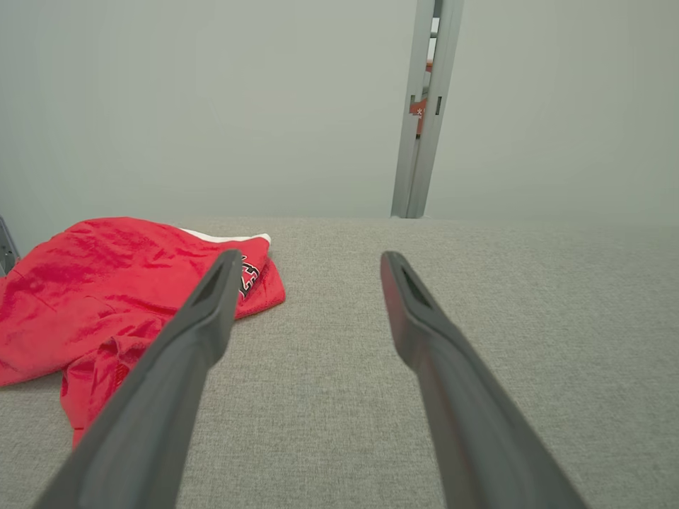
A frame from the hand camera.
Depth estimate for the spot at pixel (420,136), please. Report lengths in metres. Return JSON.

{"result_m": 0.743}

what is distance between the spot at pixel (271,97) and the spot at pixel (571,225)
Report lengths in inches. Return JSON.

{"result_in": 22.0}

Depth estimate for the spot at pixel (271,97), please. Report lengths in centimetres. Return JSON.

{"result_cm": 67.3}

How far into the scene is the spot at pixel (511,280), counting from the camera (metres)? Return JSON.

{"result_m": 0.365}

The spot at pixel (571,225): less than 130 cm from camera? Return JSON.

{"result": true}

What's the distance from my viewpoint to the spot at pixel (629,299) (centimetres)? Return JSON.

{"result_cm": 35.0}

